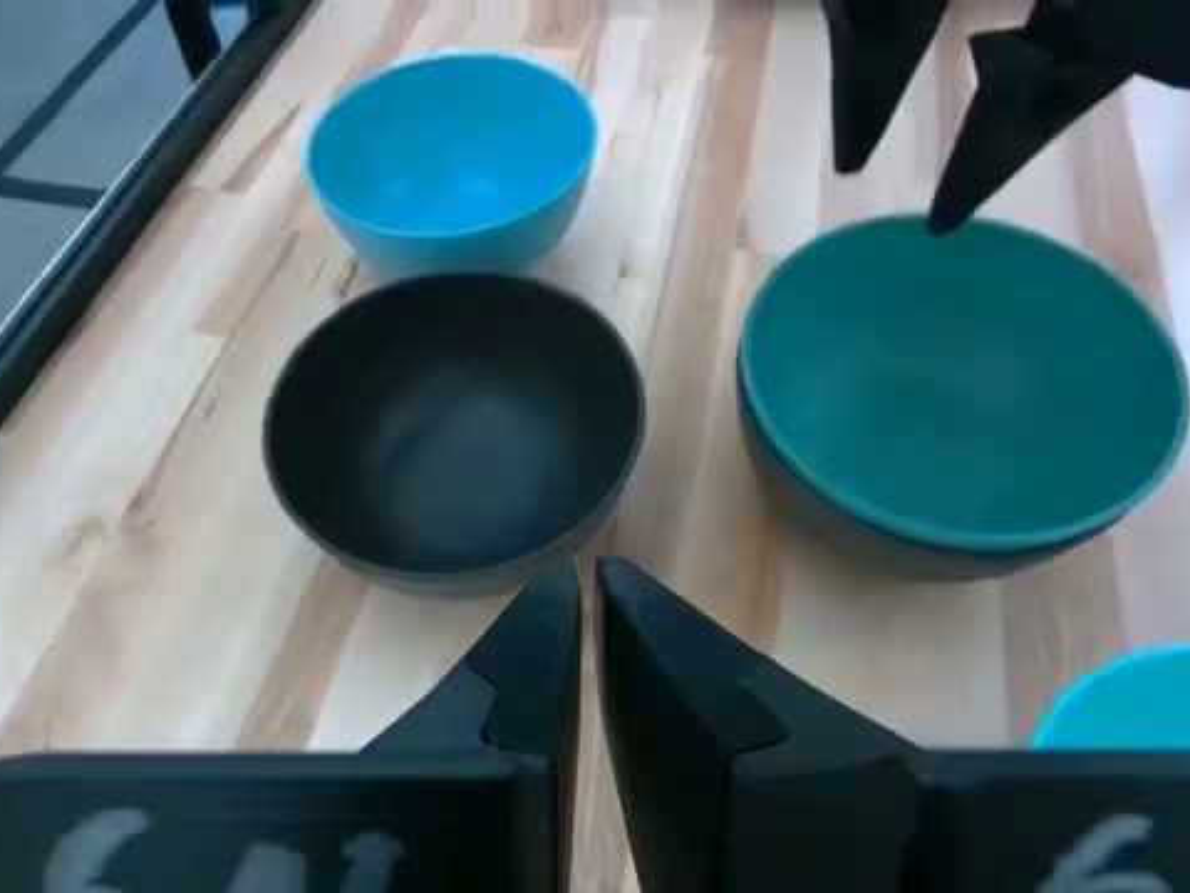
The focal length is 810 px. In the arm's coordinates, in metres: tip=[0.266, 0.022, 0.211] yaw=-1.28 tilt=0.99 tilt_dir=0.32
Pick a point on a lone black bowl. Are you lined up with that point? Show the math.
Lone black bowl: at (452, 435)
Going straight down, the gripper lands at: (564, 877)
Gap right in the picture ≈ -0.045 m
Gap up in the picture ≈ 0.185 m
Picture right, in the arm's axes = (cos(yaw), sin(yaw)) = (cos(-1.28), sin(-1.28)) = (0.287, -0.958)
Picture up, in the arm's axes = (-sin(yaw), cos(yaw)) = (0.958, 0.287)
Move = gap right · picture right + gap up · picture up = -0.045 · (0.287, -0.958) + 0.185 · (0.958, 0.287) = (0.164, 0.096) m
Target = tip + move = (0.266, 0.022) + (0.164, 0.096) = (0.430, 0.118) m
Distance to move = √(0.164² + 0.096²) = 0.190 m
Lined up (within 0.02 m)? 0.190 ≥ 0.02, so no
